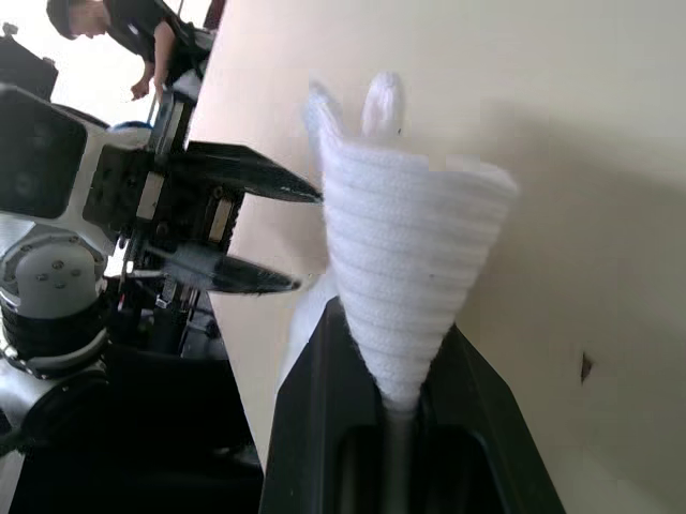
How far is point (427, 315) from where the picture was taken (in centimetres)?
6.3

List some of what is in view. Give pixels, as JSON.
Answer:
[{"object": "person", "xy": [109, 29]}]

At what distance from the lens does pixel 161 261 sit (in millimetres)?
194

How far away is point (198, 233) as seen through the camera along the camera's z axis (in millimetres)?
200

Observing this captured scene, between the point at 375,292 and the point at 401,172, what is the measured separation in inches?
0.70

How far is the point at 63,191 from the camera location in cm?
17.0

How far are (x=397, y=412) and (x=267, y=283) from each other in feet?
0.41

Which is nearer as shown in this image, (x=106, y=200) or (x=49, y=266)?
(x=106, y=200)

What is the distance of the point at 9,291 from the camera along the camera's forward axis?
10.11 inches

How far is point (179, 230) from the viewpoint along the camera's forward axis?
0.20 m

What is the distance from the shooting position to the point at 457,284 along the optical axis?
0.211 feet

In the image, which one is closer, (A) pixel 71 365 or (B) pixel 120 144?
(B) pixel 120 144

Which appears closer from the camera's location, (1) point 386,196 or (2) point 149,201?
(1) point 386,196

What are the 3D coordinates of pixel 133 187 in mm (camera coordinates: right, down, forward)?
(-95, -30, 188)

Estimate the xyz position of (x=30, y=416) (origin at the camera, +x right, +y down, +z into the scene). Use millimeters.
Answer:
(-228, 118, 301)

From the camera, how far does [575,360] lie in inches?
4.13

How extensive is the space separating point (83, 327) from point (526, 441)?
1.056ft
